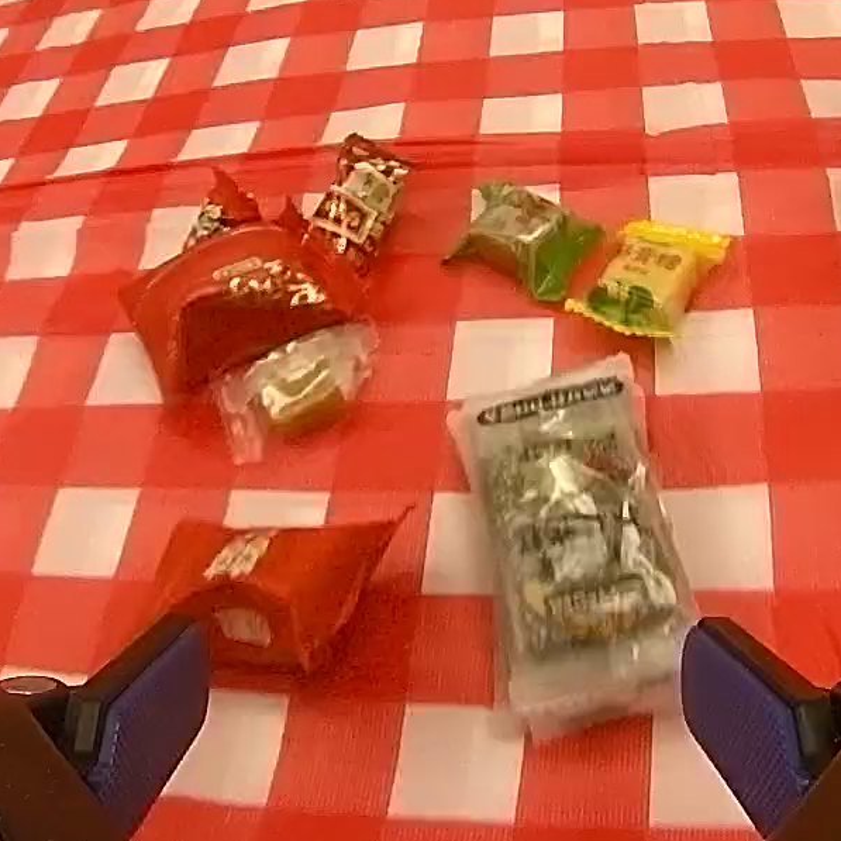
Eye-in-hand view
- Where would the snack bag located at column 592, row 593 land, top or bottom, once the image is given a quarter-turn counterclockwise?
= top
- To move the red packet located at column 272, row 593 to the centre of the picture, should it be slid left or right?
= right
